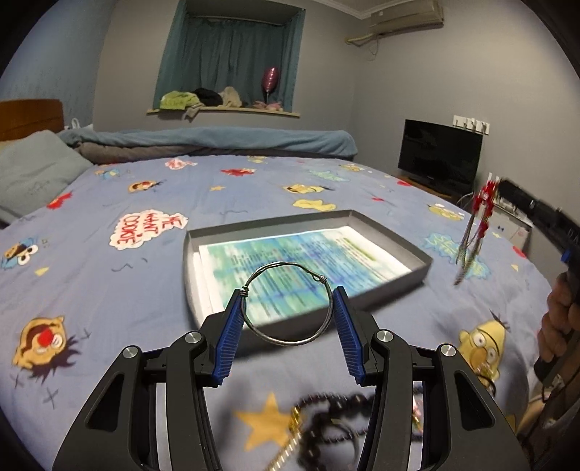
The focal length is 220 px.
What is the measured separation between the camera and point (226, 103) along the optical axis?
1.98 m

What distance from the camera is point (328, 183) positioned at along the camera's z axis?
2.333 ft

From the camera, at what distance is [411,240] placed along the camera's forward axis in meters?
0.39

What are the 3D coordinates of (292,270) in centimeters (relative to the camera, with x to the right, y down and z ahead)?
(0.2, 4.0, 28.3)

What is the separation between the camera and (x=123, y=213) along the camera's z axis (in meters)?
0.38

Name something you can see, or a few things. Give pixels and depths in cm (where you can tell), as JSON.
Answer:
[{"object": "grey wire bangle", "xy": [290, 304]}, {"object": "gold chain", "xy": [286, 448]}, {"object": "cartoon-print bedsheet", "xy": [109, 290], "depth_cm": 20.0}, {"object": "TV", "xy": [439, 156], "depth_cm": 125.6}, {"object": "shallow grey tray", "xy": [386, 240], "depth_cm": 33.5}]

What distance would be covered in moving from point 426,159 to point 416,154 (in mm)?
102

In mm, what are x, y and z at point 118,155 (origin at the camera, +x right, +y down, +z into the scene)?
(-857, -417, 808)

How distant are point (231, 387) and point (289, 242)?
0.23 m

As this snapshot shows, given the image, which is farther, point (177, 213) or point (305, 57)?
point (305, 57)

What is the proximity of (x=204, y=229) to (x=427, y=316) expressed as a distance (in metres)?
0.31

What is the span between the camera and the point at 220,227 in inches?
12.13

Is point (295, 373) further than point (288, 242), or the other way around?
point (288, 242)

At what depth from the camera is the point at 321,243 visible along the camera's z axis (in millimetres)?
346

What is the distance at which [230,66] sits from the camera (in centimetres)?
210.3

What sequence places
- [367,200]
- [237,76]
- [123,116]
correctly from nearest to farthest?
[367,200]
[123,116]
[237,76]

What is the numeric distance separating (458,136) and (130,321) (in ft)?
5.75

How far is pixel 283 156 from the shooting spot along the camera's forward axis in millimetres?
1171
